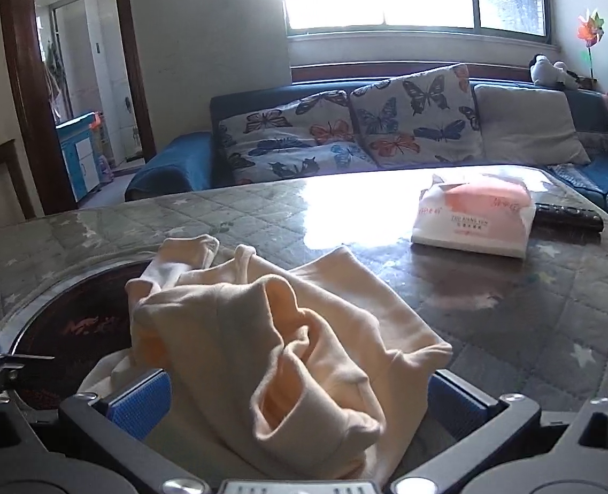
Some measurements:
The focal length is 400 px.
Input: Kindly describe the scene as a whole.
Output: A living room is seen from behind a gripper with blue pads, which faces a table with a grey, star-patterned covering. A crumpled pale garment, a soft packet and a dark remote control rest on the table. Behind it stand a blue sofa with butterfly-patterned cushions, a bright window and an open doorway on the left.
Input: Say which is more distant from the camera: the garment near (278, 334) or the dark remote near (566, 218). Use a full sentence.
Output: Comparing how far the garment near (278, 334) and the dark remote near (566, 218) are from the camera, the farther is the dark remote.
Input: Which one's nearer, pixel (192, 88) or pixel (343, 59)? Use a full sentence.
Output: In this photo, of pixel (192, 88) and pixel (343, 59), the one closer to the camera is pixel (192, 88).
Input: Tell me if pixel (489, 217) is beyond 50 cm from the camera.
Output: No
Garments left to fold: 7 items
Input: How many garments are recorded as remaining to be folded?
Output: 7 items.
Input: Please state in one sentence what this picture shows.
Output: The picture shows a crumpled piece of cream-coloured fabric lying on a covered table between the jaws of a gripper, with a blue sofa in the background.
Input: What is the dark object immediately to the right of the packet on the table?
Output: A remote control.
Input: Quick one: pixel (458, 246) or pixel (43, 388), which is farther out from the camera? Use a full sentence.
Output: Of pixel (43, 388) and pixel (458, 246), the one sitting further away is pixel (458, 246).
